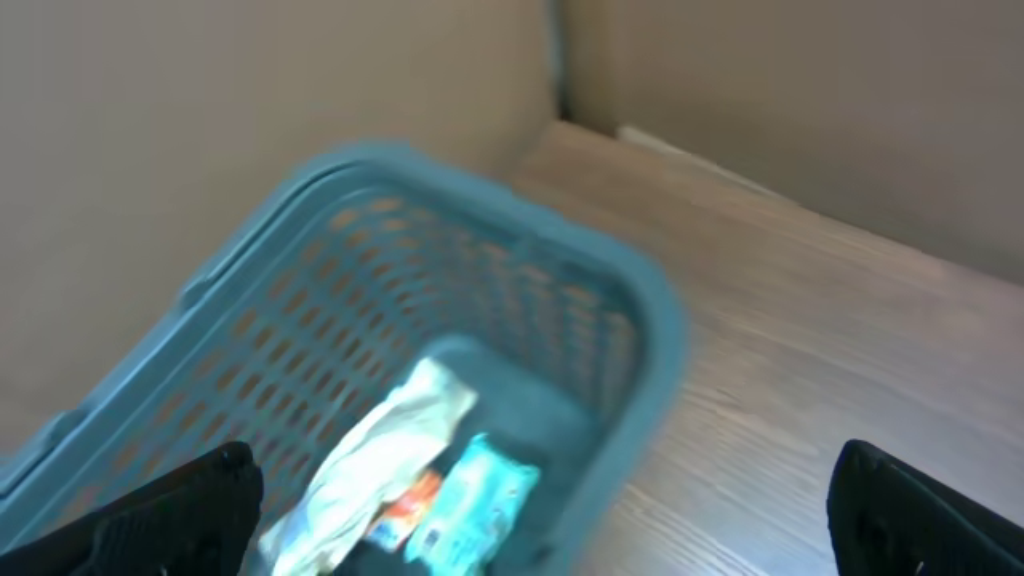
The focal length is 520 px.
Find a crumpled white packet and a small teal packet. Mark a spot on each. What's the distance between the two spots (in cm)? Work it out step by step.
Crumpled white packet: pixel (384, 456), depth ≈ 43.6 cm
Small teal packet: pixel (480, 493), depth ≈ 46.2 cm
Difference in the image plane ≈ 8.9 cm
Depth difference = 46.2 - 43.6 = 2.6 cm
Straight-line distance = √(difference in the image plane² + depth difference²) = √(8.9² + 2.6²) = 9.3 cm
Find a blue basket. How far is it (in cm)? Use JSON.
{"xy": [632, 296], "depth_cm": 28.4}
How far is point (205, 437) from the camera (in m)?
0.389
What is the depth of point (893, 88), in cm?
47.1
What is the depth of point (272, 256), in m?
0.375
